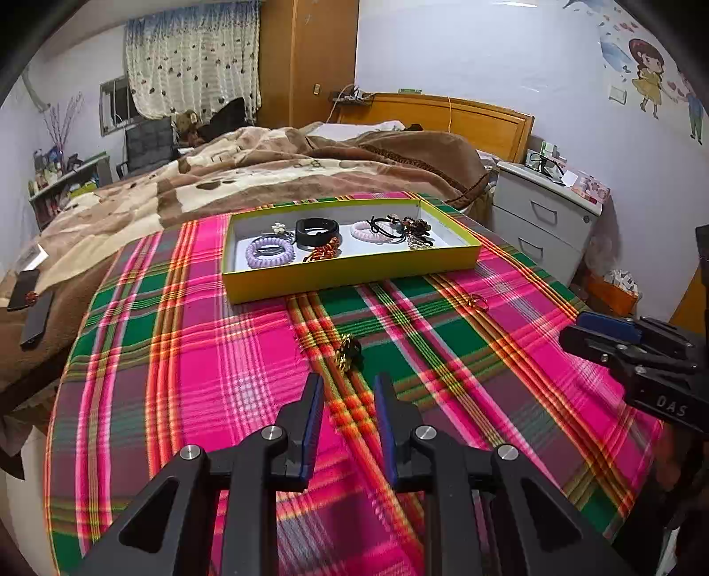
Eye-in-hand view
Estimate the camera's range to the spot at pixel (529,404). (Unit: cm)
about 16.7 cm
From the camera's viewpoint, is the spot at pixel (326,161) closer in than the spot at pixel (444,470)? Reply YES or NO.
NO
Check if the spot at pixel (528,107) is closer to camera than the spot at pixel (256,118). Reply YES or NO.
YES
